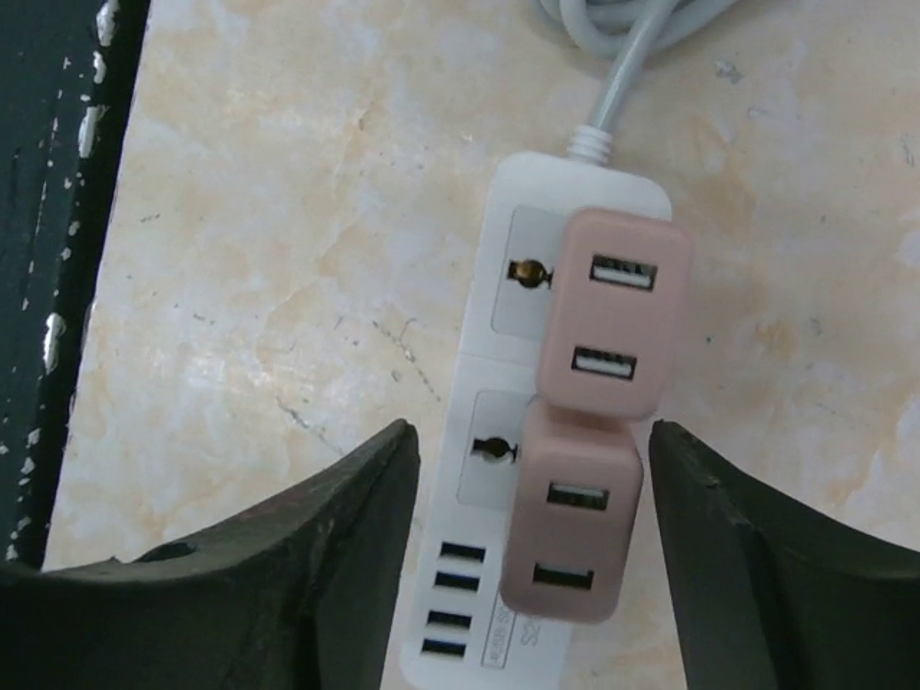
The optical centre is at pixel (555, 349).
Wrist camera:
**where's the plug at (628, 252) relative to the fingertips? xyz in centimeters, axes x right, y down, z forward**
(1.8, -3.9, -3.2)

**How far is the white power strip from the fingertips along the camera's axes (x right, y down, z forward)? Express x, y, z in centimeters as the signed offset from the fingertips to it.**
(-1.9, 6.7, 3.3)

